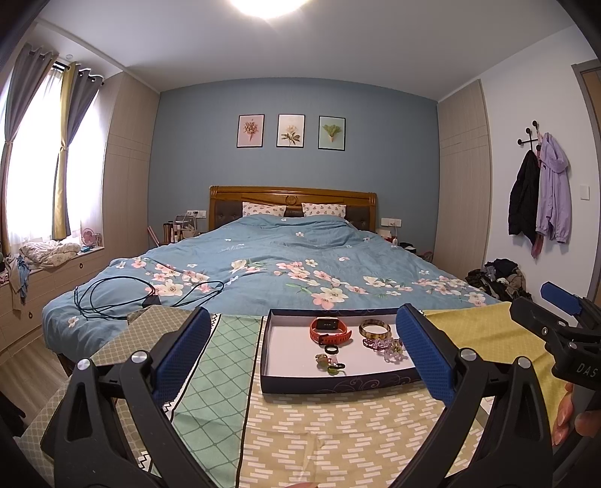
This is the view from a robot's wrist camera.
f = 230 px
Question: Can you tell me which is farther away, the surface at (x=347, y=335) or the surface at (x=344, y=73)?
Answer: surface at (x=344, y=73)

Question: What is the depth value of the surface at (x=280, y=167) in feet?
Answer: 7.9

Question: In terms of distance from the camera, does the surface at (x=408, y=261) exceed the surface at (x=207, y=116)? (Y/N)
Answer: N.

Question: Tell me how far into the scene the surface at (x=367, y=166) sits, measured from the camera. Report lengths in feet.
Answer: 8.0

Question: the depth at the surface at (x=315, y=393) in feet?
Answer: 0.8

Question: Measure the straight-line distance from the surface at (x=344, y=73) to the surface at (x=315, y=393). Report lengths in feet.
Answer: 9.2

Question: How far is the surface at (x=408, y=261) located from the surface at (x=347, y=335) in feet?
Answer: 3.5

